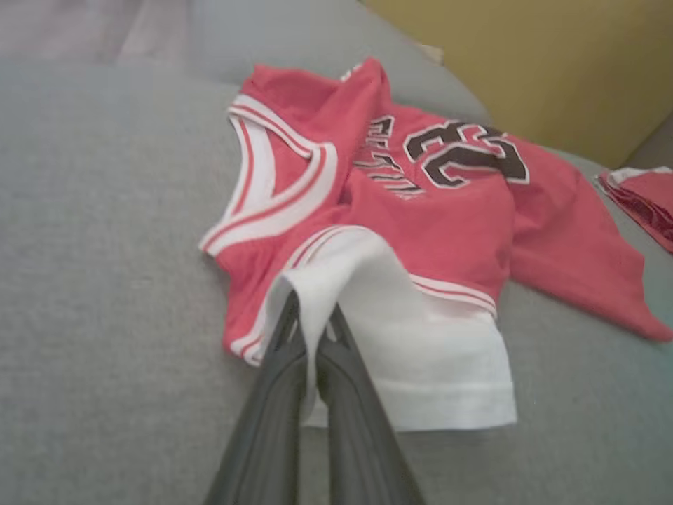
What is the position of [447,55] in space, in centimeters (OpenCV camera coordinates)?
(29.1, -52.0, 93.6)

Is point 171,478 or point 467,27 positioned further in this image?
point 467,27

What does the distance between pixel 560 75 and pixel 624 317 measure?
2.026 feet

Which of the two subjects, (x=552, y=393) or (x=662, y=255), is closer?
(x=552, y=393)

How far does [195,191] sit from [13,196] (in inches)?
3.34

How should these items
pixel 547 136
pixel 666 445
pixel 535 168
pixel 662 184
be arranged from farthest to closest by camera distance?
pixel 547 136, pixel 662 184, pixel 535 168, pixel 666 445

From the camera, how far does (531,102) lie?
0.72 meters

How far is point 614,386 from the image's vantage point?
0.20 m

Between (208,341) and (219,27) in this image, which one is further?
(219,27)

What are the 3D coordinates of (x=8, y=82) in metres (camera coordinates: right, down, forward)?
(-0.231, -0.121, 0.219)

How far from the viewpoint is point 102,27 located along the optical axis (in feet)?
4.18

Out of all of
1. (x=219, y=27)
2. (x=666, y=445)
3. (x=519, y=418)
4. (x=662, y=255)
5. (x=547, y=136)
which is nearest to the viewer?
(x=519, y=418)

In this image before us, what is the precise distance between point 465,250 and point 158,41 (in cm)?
163.0

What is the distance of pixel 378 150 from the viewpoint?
28.2 centimetres

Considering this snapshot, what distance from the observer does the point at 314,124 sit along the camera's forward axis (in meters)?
0.26

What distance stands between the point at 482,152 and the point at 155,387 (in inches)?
10.01

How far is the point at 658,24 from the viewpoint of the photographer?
1.914 ft

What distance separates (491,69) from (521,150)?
658 millimetres

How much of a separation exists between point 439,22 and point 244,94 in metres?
0.95

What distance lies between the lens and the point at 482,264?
7.33 inches

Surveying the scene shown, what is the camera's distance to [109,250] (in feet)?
0.48

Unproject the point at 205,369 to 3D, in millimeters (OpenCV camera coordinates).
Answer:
(-51, 45, 126)

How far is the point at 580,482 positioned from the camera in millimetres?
151
